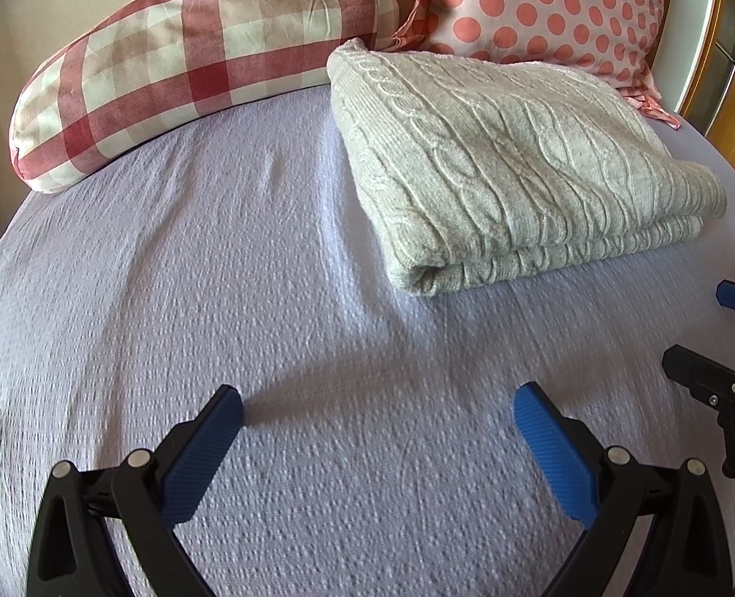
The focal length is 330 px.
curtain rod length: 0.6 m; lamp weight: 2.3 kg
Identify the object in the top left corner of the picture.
It is a red-and-white checked pillow.
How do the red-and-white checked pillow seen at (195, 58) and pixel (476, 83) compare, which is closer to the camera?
pixel (476, 83)
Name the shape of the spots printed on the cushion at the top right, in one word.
Round
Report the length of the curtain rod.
0.6 m
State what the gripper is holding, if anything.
The gripper isn't holding anything.
